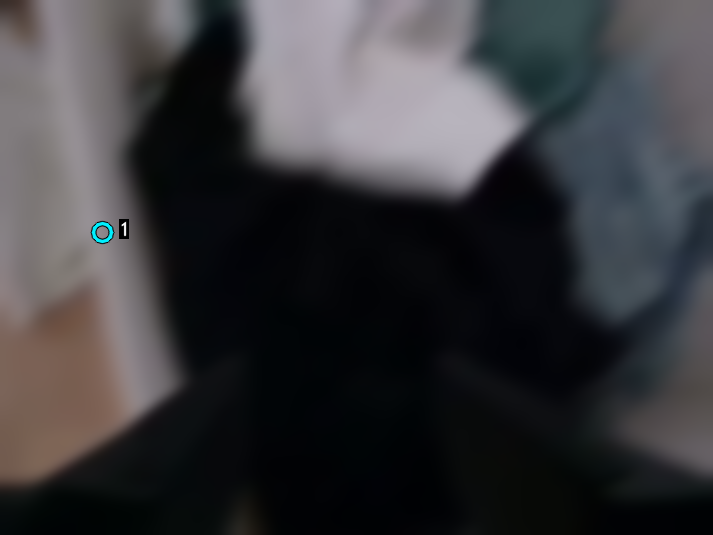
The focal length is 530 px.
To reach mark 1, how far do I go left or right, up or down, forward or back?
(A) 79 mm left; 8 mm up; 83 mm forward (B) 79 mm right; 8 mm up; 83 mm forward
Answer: (A) 79 mm left; 8 mm up; 83 mm forward
